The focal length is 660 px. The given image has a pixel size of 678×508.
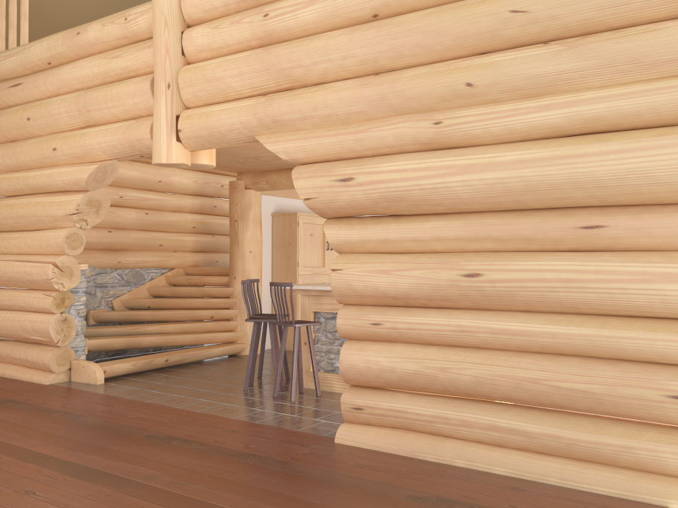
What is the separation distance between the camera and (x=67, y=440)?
5.71 m

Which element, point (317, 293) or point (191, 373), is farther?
point (191, 373)

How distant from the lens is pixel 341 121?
230 inches

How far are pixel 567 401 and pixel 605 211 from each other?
137cm

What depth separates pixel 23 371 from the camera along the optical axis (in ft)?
28.4

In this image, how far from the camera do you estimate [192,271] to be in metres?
11.6

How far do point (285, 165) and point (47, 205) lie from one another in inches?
135

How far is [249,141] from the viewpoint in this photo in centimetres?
660

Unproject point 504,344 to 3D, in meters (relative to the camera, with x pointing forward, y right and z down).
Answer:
(4.89, 1.24, 0.68)

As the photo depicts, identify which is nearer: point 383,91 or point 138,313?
point 383,91

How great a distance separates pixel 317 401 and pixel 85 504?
133 inches

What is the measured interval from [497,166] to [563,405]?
5.87ft

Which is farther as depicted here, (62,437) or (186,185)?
(186,185)

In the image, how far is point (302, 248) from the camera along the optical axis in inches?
451

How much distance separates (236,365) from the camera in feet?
32.1

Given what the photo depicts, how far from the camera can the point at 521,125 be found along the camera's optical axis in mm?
4842

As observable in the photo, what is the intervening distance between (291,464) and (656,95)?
12.1ft

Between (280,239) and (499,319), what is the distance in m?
7.08

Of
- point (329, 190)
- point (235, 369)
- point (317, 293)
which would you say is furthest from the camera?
point (235, 369)

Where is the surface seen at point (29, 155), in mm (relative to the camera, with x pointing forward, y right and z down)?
(8625, -4020, -1281)

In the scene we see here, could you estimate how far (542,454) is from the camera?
4.73 meters

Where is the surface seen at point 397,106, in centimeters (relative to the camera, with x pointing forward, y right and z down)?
(546, 48, -123)

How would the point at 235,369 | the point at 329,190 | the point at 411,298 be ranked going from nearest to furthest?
the point at 411,298 → the point at 329,190 → the point at 235,369
